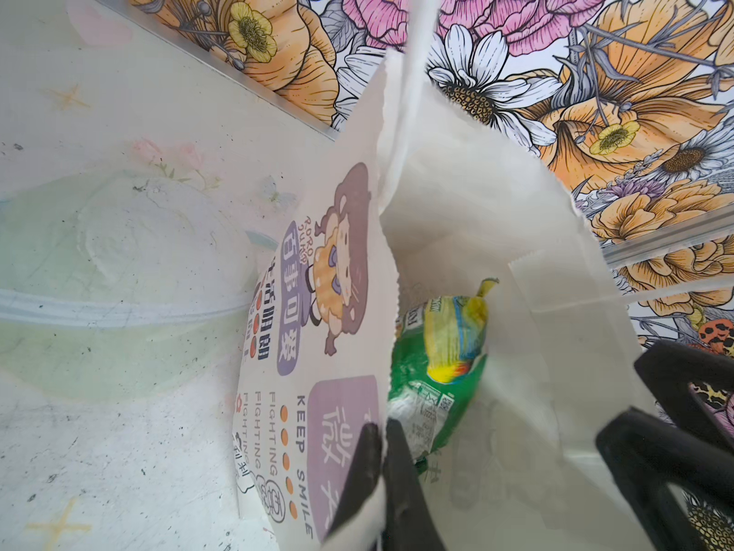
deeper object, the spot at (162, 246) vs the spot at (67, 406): the spot at (162, 246)
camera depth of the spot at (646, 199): 56.5 cm
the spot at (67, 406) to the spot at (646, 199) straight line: 85.6 cm
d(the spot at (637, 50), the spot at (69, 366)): 64.8 cm
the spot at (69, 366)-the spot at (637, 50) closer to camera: the spot at (69, 366)
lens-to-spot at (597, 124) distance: 44.0 cm
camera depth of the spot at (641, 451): 7.8 cm
